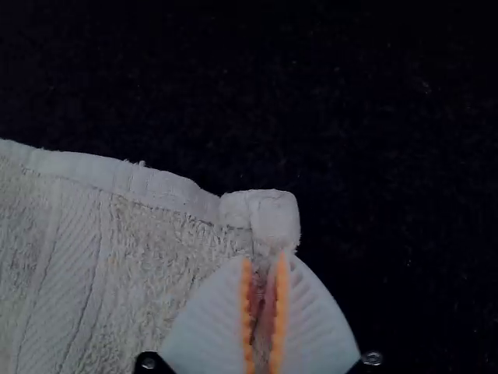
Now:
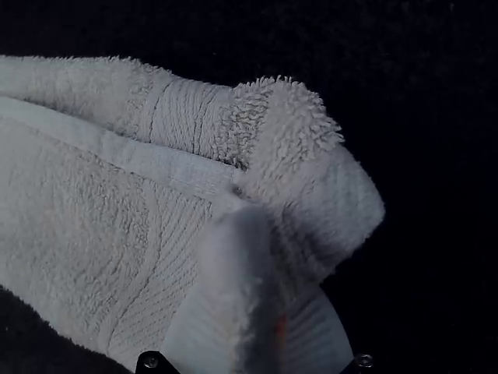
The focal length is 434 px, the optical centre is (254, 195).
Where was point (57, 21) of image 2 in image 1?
out of view
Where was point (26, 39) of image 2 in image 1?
out of view
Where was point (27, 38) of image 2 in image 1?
out of view
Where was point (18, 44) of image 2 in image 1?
out of view
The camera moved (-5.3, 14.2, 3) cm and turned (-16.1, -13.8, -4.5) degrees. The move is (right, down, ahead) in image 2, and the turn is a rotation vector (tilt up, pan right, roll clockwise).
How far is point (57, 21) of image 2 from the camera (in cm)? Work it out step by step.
Match in image 1: out of view, so can't triangulate
Depth by eye ~ 16.3 cm
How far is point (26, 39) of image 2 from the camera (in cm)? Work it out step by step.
Match in image 1: out of view, so can't triangulate
Depth by eye ~ 17.5 cm
